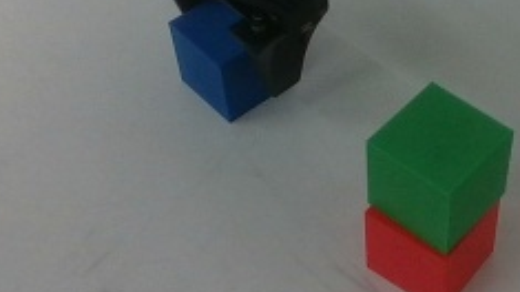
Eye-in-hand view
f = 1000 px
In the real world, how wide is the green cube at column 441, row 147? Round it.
I'd put it at 7 cm.
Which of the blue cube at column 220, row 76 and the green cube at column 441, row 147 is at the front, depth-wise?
It's the green cube.
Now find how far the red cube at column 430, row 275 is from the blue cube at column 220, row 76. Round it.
About 17 cm apart.
